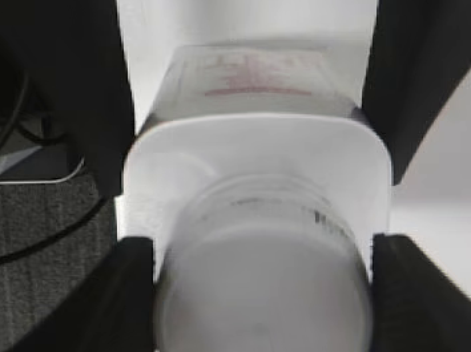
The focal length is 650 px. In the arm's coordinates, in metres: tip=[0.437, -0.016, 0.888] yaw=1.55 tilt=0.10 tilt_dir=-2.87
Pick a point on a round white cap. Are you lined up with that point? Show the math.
Round white cap: at (262, 326)
Where the gripper would land: (265, 286)
Offset right in the picture ≈ -0.001 m
Offset up in the picture ≈ -0.003 m
Picture right, in the arm's axes = (cos(yaw), sin(yaw)) = (cos(1.55), sin(1.55)) = (0.021, 1.000)
Picture up, in the arm's axes = (-sin(yaw), cos(yaw)) = (-1.000, 0.021)
Move = offset right × picture right + offset up × picture up = -0.001 × (0.021, 1.000) + (-0.003) × (-1.000, 0.021) = (0.003, -0.001) m
New position = tip + move = (0.437, -0.016) + (0.003, -0.001) = (0.440, -0.017) m
Length of the move = √(0.003² + (-0.001)²) = 0.003 m
Lined up (within 0.02 m)? 0.003 < 0.02, so yes
